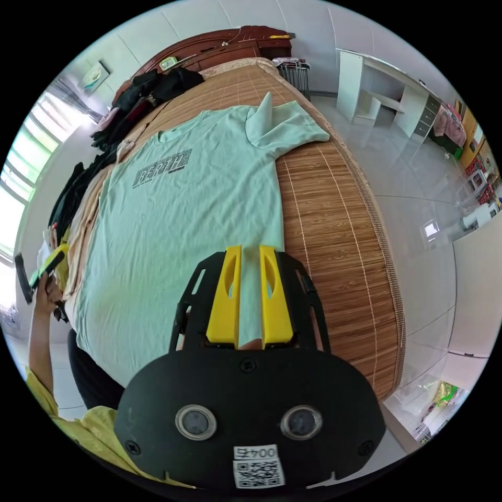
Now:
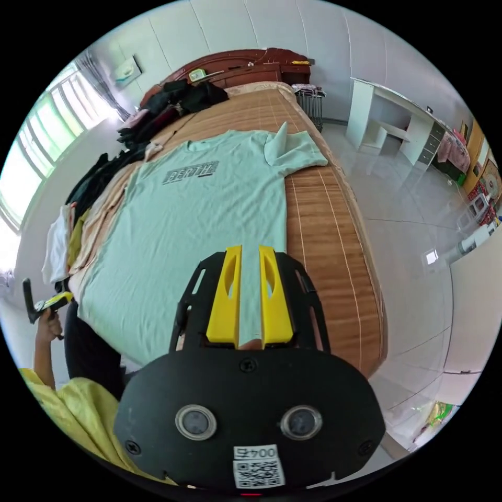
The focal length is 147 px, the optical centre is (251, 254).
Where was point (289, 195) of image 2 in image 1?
[284, 186]
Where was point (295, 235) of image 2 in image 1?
[296, 245]
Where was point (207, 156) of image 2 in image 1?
[178, 145]
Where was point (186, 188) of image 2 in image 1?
[156, 189]
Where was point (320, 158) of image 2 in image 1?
[318, 132]
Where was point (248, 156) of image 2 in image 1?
[226, 137]
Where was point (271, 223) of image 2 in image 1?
[261, 229]
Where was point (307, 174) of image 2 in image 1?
[304, 153]
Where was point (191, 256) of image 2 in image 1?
[167, 282]
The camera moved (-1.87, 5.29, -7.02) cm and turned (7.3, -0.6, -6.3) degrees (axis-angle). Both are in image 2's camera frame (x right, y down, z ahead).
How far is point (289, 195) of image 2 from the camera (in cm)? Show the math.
Same point in image 1: (284, 186)
Lens distortion: too large to triangulate
Estimated depth ≈ 29.6 cm
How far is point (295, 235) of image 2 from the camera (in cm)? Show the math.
Same point in image 1: (296, 245)
Lens distortion: small
With the camera's turn undone = (296, 245) rotated by (-7.3, 0.6, 6.3) degrees = (297, 269)
Disparity in y = 269 - 235 = 34 px
Pixels from centre = 269 - 254 = 15 px
Depth = (focal length · move down - pixels from centre · move ahead) / disparity = (147 · 5.29 - 15 · (-7.02)) / 34 = (777.63 - (-105.3)) / 34 = 882.93 / 34 = 26.0 cm
